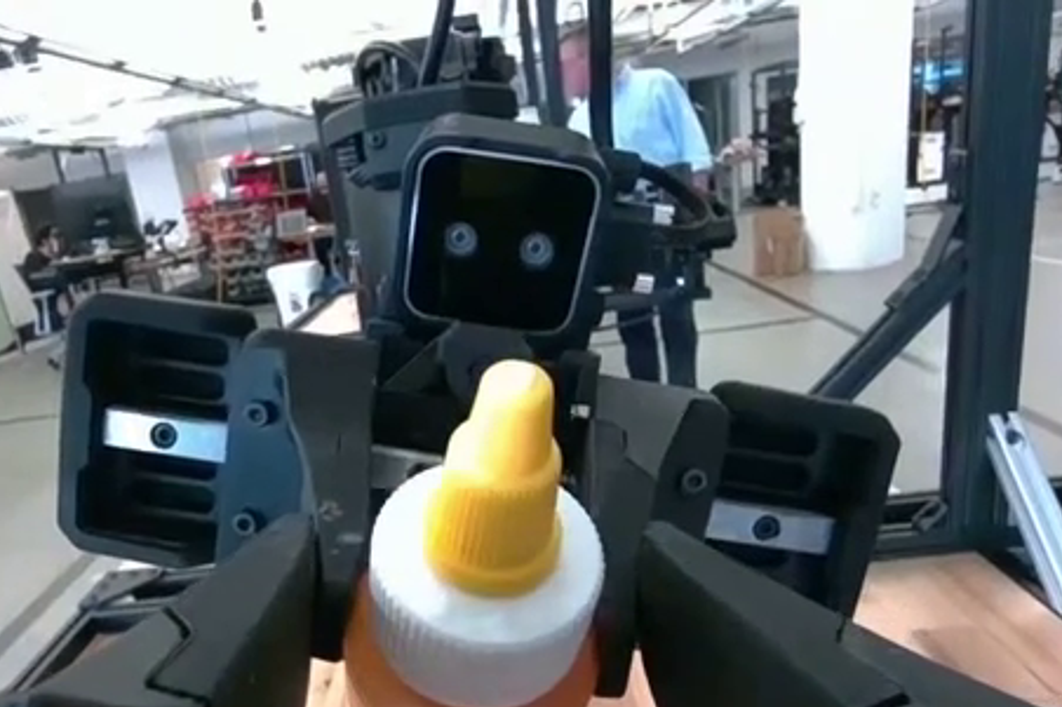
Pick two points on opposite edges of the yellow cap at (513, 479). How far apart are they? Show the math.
True span ≈ 1.2 cm
Edges: (442, 479), (558, 479)
Span in pixels = 558 − 442 = 116 px
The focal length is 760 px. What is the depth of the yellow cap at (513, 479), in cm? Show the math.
Depth = focal length × true span / span in pixels = 760 × 1.2 / 116 = 7.9 cm
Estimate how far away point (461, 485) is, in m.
0.081
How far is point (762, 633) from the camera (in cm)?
7.4
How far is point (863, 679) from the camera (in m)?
0.064
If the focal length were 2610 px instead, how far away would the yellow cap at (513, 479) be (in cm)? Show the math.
Depth = focal length × true span / span in pixels = 2610 × 1.2 / 116 = 27.0 cm
